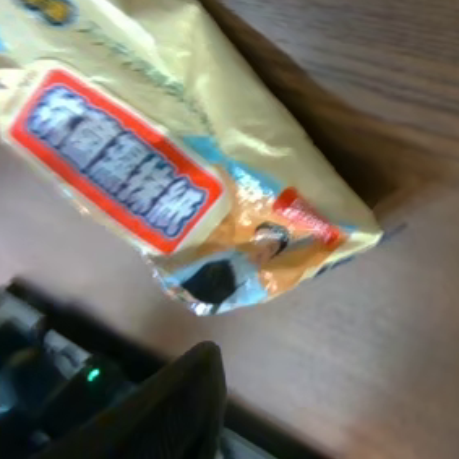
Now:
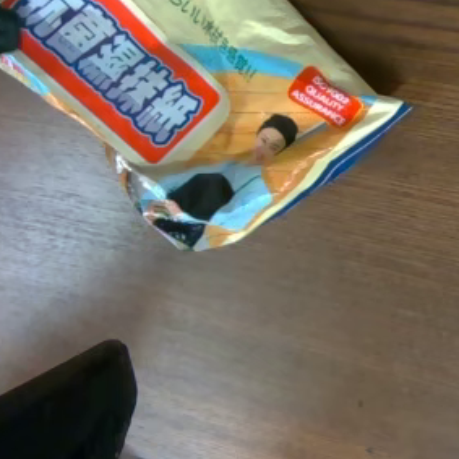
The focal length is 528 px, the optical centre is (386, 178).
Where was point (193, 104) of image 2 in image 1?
[198, 196]
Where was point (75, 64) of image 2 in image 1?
[87, 170]
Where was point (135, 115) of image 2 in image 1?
[145, 214]
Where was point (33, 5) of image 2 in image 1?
[42, 118]
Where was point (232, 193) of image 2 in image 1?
[235, 288]
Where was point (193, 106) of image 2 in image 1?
[198, 198]
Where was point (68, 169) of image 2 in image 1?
hidden
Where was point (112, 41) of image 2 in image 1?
[117, 142]
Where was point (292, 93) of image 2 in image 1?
[276, 210]
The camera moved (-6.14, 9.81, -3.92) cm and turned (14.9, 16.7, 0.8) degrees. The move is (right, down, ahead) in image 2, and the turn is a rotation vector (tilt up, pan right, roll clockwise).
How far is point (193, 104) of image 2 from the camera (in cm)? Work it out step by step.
In image 1: (198, 196)
Lens distortion: small
With the camera's turn undone = (198, 196) rotated by (-14.9, -16.7, -0.8) degrees = (-17, 360)
Parallax in y = 360 - 104 = 256 px
Pixels from centre = 360 - 178 = 182 px
Depth = (focal length * move down - pixels from centre * move ahead) / parallax = (528 * 9.81 - 182 * (-3.92)) / 256 = (5179.68 - (-713.44)) / 256 = 5893.12 / 256 = 23.0 cm
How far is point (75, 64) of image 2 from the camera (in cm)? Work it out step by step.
In image 1: (87, 170)
Lens distortion: small
With the camera's turn undone = (87, 170) rotated by (-14.9, -16.7, -0.8) degrees = (-183, 335)
Parallax in y = 335 - 64 = 271 px
Pixels from centre = 335 - 178 = 157 px
Depth = (focal length * move down - pixels from centre * move ahead) / parallax = (528 * 9.81 - 157 * (-3.92)) / 271 = (5179.68 - (-615.44)) / 271 = 5795.12 / 271 = 21.4 cm
